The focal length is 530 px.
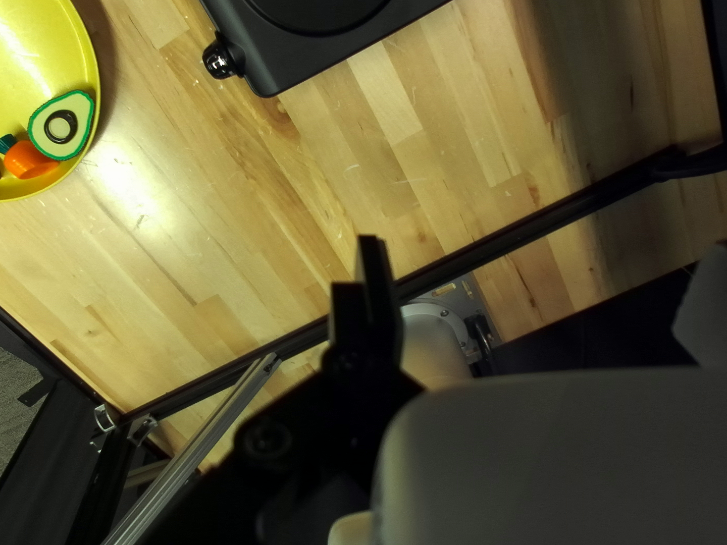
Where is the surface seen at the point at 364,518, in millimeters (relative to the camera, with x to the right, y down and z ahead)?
(0, 197, 432)

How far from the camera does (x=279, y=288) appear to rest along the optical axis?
0.610m

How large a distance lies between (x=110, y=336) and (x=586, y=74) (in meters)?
0.583

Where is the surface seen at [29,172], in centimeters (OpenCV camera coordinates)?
(-30.8, -9.2, 46.8)

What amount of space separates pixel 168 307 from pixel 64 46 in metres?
0.290

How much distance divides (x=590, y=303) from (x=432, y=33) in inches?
15.07

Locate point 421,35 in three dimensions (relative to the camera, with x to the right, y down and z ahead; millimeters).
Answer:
(51, -212, 485)

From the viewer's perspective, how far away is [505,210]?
1.948ft

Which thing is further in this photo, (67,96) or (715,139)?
(715,139)

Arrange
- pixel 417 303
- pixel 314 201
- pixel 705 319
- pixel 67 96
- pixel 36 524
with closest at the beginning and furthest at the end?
pixel 705 319, pixel 67 96, pixel 314 201, pixel 417 303, pixel 36 524

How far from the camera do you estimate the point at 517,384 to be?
0.259ft

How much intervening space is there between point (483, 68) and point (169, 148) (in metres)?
0.307

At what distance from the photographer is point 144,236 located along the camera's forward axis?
552mm

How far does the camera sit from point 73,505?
1155mm

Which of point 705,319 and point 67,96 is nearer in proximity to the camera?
point 705,319

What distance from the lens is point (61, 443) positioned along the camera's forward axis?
4.566ft

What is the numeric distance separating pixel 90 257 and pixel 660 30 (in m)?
0.604

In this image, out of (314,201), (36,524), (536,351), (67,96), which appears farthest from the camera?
(36,524)

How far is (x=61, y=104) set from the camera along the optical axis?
45.1 centimetres

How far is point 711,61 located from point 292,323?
497 mm

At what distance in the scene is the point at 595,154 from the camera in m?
0.572

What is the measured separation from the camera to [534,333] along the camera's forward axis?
0.697 metres
